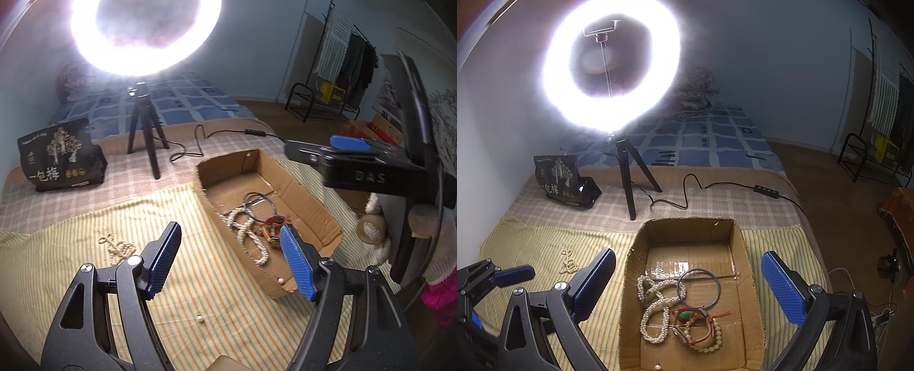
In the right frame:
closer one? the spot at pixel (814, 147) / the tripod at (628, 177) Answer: the tripod at (628, 177)
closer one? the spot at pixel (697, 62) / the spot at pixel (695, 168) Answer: the spot at pixel (695, 168)
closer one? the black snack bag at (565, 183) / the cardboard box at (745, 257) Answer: the cardboard box
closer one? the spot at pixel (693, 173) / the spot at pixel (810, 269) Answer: the spot at pixel (810, 269)
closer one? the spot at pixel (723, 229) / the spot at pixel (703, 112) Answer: the spot at pixel (723, 229)
